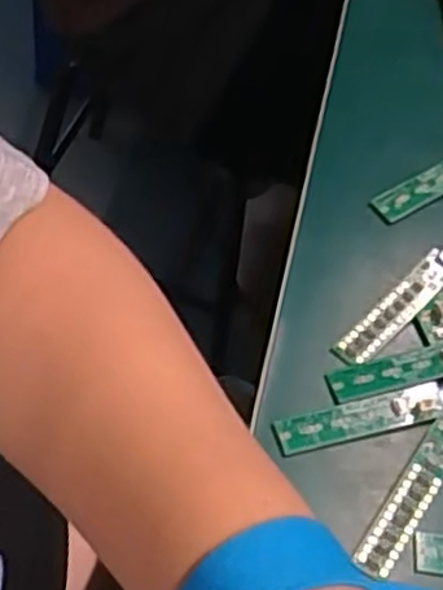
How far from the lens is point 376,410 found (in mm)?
399

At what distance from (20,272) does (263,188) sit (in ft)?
2.88

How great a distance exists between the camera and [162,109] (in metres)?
0.98

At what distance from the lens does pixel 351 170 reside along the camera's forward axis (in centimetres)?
47.8

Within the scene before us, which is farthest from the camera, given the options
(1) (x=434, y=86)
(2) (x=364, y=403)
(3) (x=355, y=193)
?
(1) (x=434, y=86)

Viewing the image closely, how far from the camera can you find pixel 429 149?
0.50 meters

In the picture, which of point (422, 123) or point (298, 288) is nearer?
point (298, 288)

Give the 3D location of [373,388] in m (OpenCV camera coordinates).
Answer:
(0.072, 0.044, 0.405)

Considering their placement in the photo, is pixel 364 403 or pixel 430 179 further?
pixel 430 179

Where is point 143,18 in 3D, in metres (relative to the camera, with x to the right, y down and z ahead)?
(-0.080, -0.274, 0.879)

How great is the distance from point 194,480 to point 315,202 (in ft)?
0.95

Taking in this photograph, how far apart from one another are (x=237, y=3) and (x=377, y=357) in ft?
1.69

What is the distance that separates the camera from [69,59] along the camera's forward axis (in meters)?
0.95

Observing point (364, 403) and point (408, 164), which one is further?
point (408, 164)

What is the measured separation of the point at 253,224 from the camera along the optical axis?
47.34 inches

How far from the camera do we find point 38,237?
0.873 ft

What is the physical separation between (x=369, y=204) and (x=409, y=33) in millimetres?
154

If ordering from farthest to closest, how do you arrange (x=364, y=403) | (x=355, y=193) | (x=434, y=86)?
(x=434, y=86) > (x=355, y=193) > (x=364, y=403)

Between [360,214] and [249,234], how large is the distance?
0.74m

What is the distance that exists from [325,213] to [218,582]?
12.37 inches

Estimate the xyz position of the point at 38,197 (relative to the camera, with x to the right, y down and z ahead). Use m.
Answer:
(-0.058, -0.031, 0.270)

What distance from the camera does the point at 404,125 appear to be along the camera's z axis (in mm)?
505

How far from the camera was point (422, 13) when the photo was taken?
58.2cm
